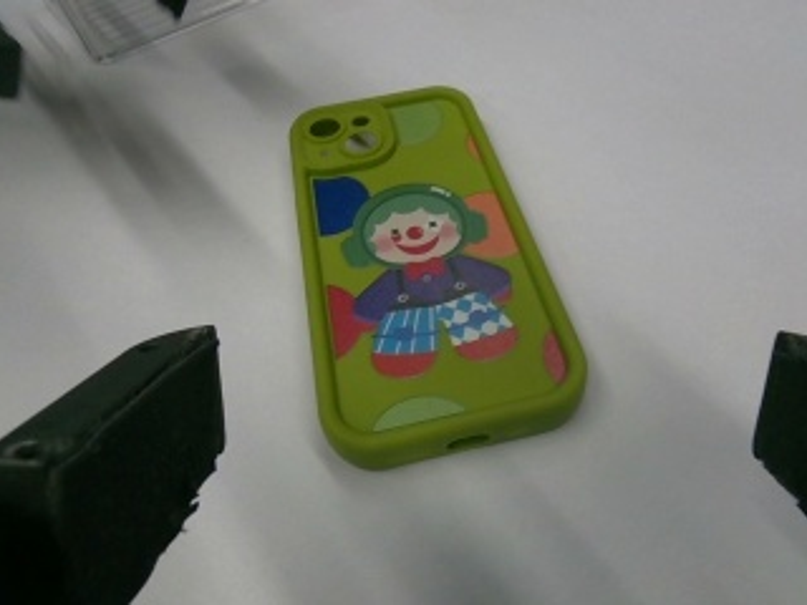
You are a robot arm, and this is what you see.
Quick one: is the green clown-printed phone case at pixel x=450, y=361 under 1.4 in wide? No.
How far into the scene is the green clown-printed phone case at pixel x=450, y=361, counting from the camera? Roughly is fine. Around 16 cm.
